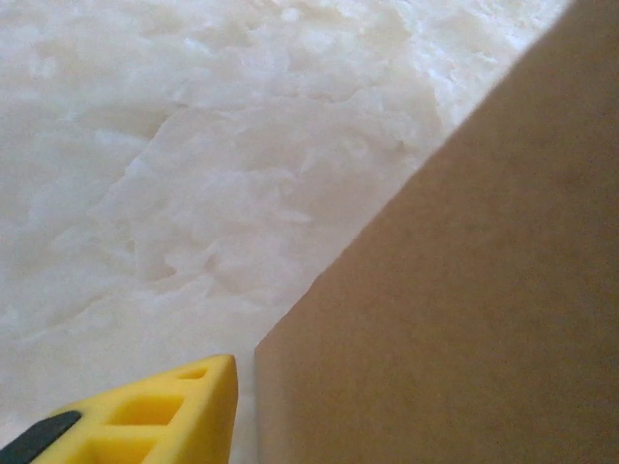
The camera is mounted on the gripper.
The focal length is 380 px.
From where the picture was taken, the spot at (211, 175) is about 19 cm away.
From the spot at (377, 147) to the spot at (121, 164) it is 14 cm.
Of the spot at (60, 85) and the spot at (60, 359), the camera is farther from the spot at (60, 85).
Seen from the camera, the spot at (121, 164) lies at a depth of 18 cm.
